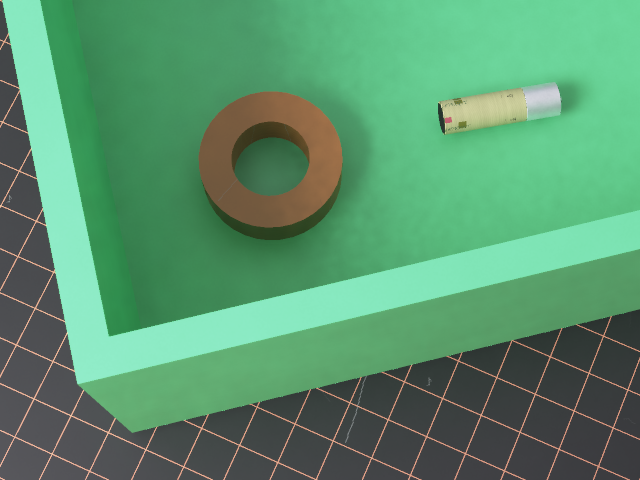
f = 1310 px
Q: I want to know how far point (99,52) is from the camera.
A: about 56.6 cm
Q: Could you estimate how far the battery at (499,108) is from the camera?
A: about 54.3 cm
Q: Quick sanity check: point (176,186) more than 39 cm out from the camera? (Y/N)
A: Y
Q: How far away from the viewer does point (215,193) sit?
A: about 52.8 cm
